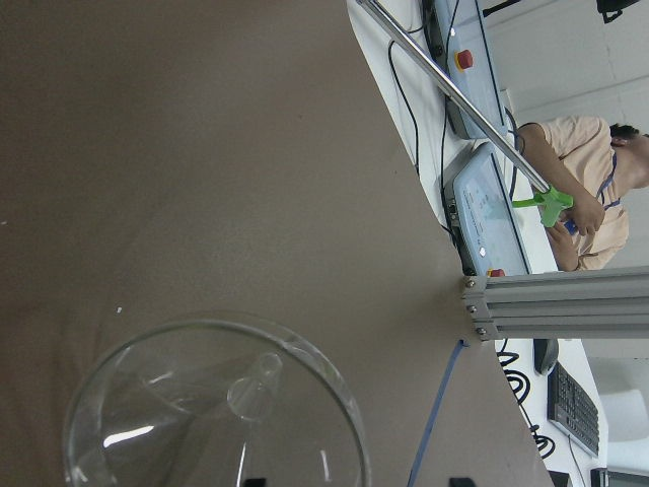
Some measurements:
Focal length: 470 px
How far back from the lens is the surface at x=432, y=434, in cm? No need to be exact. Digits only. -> 41
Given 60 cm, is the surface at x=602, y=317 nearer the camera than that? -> Yes.
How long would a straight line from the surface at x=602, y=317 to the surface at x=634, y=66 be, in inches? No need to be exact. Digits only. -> 85
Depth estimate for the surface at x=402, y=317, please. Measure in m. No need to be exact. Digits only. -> 0.39
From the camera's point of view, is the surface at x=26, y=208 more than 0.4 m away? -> No.
